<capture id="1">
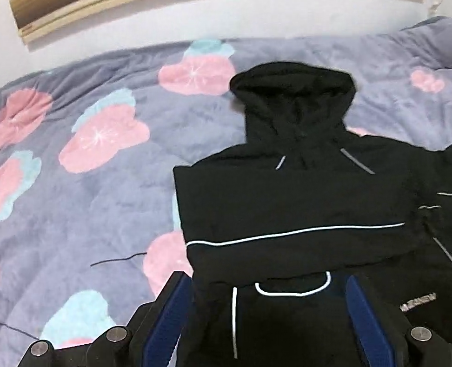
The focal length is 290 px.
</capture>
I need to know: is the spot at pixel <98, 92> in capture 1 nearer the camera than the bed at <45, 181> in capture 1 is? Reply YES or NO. NO
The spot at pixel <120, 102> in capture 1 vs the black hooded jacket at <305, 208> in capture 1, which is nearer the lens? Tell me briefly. The black hooded jacket at <305, 208> in capture 1 is closer.
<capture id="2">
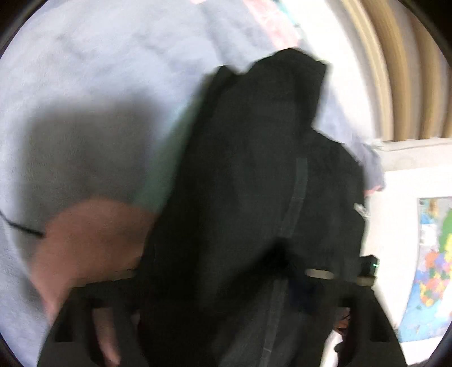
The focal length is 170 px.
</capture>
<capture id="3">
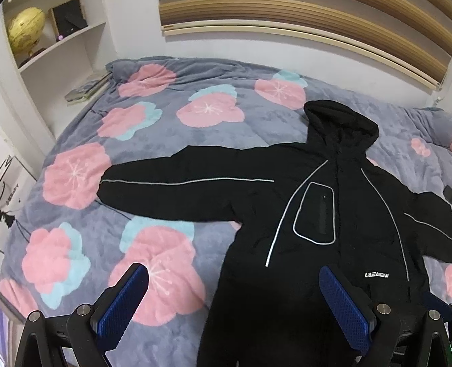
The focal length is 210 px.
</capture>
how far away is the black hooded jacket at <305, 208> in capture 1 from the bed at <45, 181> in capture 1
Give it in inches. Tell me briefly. Straight line: 22.5 in.
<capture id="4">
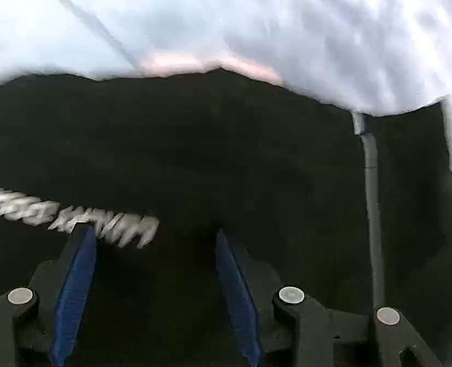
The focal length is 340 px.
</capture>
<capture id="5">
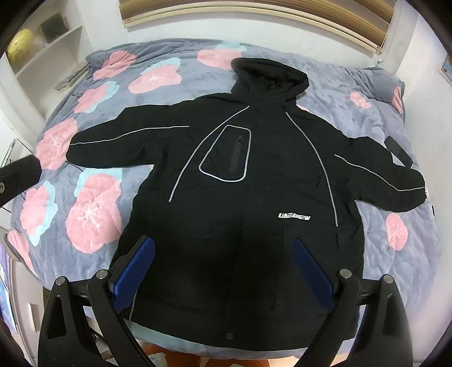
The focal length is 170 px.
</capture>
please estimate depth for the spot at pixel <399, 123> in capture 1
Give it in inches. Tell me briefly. Roughly 22.9 in.
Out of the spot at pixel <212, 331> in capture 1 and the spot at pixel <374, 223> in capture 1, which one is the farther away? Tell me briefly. I'd go with the spot at pixel <374, 223> in capture 1.
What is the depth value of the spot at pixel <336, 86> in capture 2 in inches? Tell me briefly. Maybe 19.9 in.
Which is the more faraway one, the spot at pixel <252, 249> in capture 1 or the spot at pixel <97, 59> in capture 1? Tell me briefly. It would be the spot at pixel <97, 59> in capture 1.
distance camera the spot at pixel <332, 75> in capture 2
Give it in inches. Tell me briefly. 18.4 in, roughly.
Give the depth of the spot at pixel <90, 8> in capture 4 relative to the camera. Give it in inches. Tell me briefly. I'd estimate 10.0 in.
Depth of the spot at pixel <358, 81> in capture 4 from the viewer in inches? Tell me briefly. Approximately 9.8 in.
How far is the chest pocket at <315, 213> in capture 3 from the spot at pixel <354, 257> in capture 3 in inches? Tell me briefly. 5.6 in
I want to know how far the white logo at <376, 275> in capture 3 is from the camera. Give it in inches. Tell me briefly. 13.4 in or so.
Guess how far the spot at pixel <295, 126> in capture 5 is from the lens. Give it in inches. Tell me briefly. It's 18.0 in away.
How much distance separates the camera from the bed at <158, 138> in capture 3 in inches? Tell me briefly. Estimated at 25.1 in.
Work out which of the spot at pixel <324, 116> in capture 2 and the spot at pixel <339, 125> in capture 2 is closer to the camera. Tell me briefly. The spot at pixel <324, 116> in capture 2.
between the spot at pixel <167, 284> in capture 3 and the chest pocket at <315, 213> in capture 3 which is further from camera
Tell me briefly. That would be the chest pocket at <315, 213> in capture 3.
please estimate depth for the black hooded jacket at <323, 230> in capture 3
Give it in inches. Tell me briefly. The camera is 16.9 in from the black hooded jacket at <323, 230> in capture 3.
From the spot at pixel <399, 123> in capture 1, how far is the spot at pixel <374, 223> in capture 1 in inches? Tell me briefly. Straight line: 12.4 in.
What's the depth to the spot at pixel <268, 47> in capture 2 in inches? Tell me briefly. 7.2 in.
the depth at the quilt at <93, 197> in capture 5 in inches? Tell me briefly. 14.7 in from the camera.
